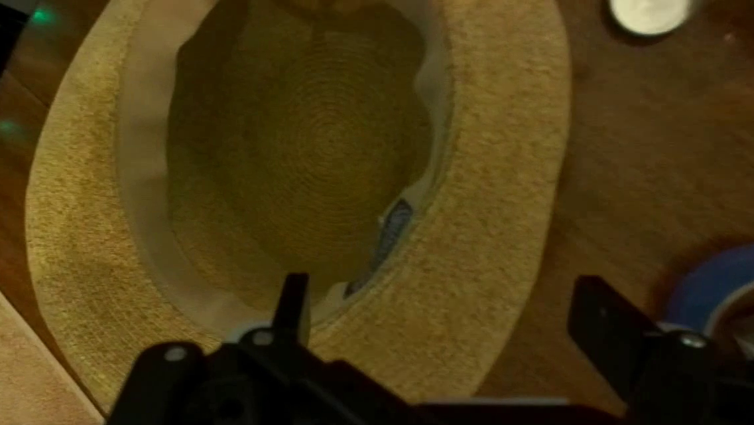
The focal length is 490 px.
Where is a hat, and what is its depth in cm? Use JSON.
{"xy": [317, 137], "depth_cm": 31.8}
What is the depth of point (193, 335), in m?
0.251
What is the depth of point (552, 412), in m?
0.094
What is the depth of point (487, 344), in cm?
20.6
